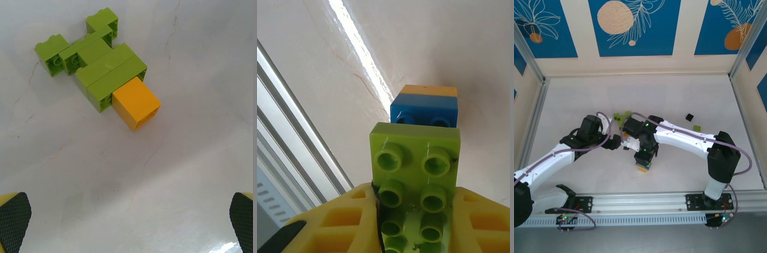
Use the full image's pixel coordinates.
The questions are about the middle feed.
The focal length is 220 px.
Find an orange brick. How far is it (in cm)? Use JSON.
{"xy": [430, 90], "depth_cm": 12.9}
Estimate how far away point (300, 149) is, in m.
0.223
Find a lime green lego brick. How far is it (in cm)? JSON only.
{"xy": [415, 153], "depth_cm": 7.8}
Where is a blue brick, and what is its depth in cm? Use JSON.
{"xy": [427, 109], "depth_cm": 10.3}
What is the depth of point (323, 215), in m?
0.067
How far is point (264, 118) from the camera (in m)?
0.214
